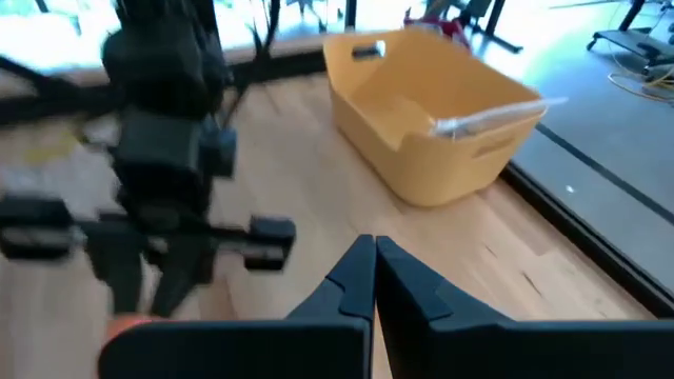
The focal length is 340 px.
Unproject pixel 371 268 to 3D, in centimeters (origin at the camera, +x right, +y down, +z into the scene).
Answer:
(0.6, 1.8, 8.1)

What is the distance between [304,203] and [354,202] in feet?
0.201

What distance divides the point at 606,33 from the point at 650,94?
72.5 centimetres

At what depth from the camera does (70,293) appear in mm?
322

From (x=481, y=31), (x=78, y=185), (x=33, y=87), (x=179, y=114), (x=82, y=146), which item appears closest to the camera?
(x=179, y=114)

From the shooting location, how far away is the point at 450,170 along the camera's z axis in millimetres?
363

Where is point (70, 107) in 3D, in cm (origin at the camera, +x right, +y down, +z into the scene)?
(-41.6, -12.6, 51.2)

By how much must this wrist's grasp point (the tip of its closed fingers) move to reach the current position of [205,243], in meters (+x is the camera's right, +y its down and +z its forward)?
(-0.099, 0.015, 0.109)

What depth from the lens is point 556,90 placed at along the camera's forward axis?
2.401 m

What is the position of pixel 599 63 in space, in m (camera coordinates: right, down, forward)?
(2.057, -1.025, 2.726)

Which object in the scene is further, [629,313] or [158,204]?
[629,313]

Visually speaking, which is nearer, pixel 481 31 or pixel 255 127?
pixel 255 127

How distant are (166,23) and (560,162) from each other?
2082 millimetres

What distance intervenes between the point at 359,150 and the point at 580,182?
5.682 feet

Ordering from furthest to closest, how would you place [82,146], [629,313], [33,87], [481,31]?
[481,31] > [33,87] > [82,146] > [629,313]

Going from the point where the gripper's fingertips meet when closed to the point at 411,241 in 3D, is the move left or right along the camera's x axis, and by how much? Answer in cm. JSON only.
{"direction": "right", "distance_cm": 6.6}

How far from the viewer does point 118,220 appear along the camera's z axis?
8.46 inches

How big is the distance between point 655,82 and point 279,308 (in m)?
3.330

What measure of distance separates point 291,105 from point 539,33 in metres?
3.401

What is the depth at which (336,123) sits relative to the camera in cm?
52.7

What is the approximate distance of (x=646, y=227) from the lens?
61.20 inches

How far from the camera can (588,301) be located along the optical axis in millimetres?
346

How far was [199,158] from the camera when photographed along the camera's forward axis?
0.679ft

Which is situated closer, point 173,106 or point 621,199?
point 173,106

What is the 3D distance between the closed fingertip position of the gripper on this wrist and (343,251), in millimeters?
270

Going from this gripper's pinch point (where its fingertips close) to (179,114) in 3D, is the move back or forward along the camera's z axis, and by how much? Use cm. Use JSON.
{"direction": "forward", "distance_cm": 10.0}

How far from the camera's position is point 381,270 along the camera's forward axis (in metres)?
0.086
